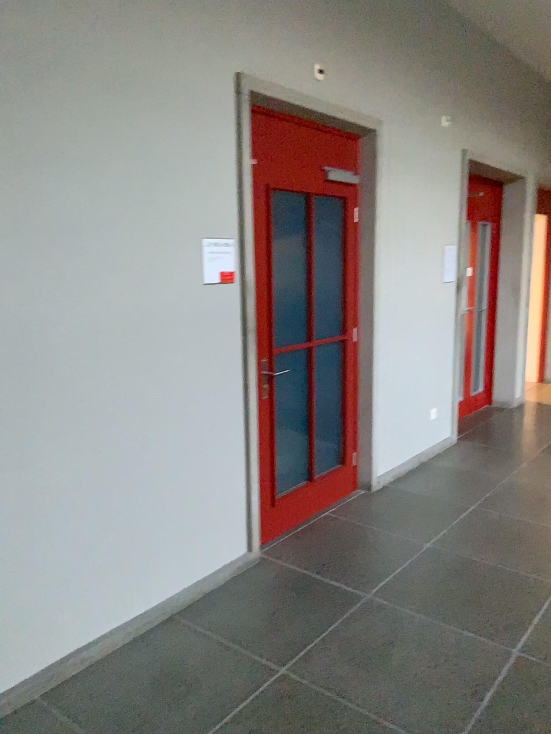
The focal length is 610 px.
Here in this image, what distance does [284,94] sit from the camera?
10.6 ft

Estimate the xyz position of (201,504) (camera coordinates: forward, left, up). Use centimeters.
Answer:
(300, 36, -72)

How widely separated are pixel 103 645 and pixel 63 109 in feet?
6.95

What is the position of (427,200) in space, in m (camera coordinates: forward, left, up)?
(4.80, -1.21, 1.25)

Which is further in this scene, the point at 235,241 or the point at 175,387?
the point at 235,241

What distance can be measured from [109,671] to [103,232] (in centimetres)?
173

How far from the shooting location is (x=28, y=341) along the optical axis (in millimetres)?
2188

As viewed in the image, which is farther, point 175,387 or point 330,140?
point 330,140

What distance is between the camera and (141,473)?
8.71 ft

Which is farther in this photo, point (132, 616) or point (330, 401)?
point (330, 401)

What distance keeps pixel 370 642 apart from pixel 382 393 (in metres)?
2.10

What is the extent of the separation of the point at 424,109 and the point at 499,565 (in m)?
3.30

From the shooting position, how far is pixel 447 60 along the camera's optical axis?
495cm

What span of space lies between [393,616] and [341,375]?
5.86ft

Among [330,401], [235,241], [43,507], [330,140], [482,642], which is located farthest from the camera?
[330,401]

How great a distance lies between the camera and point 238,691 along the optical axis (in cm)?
230

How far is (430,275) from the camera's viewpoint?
16.3ft

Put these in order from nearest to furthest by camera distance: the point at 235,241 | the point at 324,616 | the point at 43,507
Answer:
1. the point at 43,507
2. the point at 324,616
3. the point at 235,241

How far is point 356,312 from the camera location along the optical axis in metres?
4.05

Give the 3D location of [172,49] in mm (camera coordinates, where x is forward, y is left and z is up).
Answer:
(2594, 434, 1321)

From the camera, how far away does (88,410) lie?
7.93 feet

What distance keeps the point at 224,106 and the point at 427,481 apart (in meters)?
2.98

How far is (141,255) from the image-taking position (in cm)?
256
